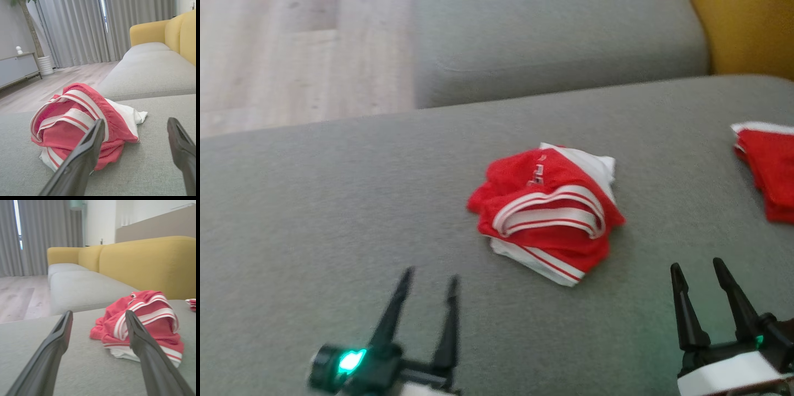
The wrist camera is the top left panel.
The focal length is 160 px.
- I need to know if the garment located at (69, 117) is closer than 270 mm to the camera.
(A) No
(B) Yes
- (B) Yes
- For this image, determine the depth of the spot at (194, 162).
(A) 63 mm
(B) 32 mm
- (A) 63 mm
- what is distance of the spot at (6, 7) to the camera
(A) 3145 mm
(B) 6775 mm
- (A) 3145 mm
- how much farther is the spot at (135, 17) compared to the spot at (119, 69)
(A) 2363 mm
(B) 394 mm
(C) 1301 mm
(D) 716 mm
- (A) 2363 mm
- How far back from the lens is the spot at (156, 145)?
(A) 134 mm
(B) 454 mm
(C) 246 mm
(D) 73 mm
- (C) 246 mm
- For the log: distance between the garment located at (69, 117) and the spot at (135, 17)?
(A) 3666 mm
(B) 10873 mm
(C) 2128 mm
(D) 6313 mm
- (A) 3666 mm
